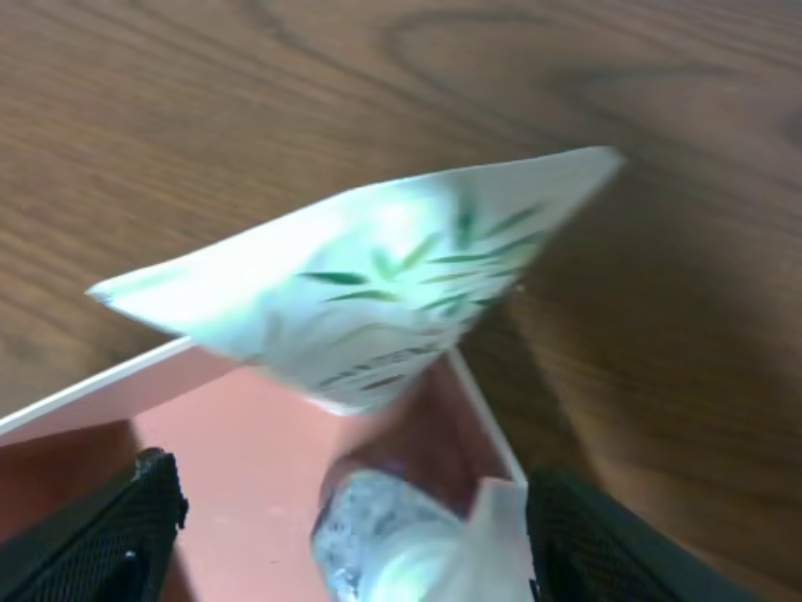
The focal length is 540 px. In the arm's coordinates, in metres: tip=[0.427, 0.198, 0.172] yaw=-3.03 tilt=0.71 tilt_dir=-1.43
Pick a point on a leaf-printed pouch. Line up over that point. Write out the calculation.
Leaf-printed pouch: at (351, 301)
Spot straight below the gripper: (353, 470)
Offset right in the picture: about 0.002 m
Offset up in the picture: about 0.035 m
Picture right, in the arm's axes = (cos(yaw), sin(yaw)) = (cos(-3.03), sin(-3.03)) = (-0.994, -0.111)
Picture up, in the arm's axes = (-sin(yaw), cos(yaw)) = (0.111, -0.994)
Move = offset right * picture right + offset up * picture up = 0.002 * (-0.994, -0.111) + 0.035 * (0.111, -0.994) = (0.002, -0.035) m
New position = tip + move = (0.427, 0.198) + (0.002, -0.035) = (0.429, 0.163) m
Length of the move = sqrt(0.002^2 + (-0.035)^2) = 0.035 m
Already lined up (within 0.02 m)? 0.035 >= 0.02, so no
